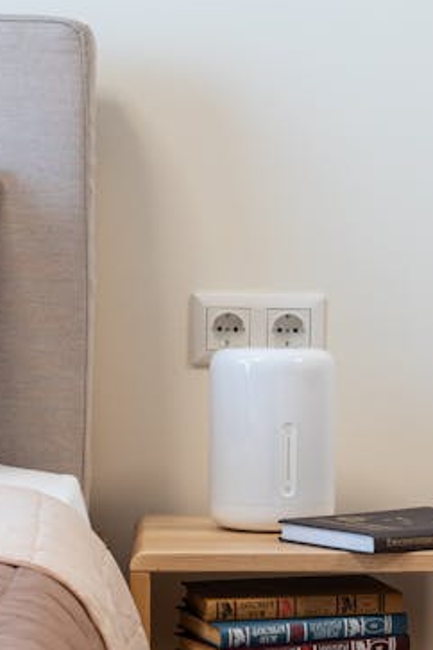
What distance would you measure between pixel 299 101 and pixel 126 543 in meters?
0.61

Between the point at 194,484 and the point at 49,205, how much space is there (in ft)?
1.35

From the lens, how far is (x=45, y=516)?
1262 mm

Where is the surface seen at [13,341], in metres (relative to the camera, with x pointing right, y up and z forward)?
(-0.24, -0.02, 1.68)

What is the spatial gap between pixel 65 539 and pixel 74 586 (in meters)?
0.13

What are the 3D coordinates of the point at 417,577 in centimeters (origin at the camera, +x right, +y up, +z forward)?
(26, -32, 183)

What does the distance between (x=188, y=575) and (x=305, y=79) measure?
2.15 ft

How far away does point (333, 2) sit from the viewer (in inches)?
72.1

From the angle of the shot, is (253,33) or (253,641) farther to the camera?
(253,33)

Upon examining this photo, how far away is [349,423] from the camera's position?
1.84 meters

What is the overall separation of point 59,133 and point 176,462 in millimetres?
448

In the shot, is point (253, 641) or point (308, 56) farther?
point (308, 56)

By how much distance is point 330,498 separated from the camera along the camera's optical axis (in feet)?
5.37

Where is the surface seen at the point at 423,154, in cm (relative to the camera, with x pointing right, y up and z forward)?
(26, 22, 184)

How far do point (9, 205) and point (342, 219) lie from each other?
434mm

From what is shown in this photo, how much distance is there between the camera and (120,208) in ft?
5.99

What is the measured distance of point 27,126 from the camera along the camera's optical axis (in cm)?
169

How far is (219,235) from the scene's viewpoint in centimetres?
183

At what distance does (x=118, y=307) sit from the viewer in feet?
5.99

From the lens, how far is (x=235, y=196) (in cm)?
183
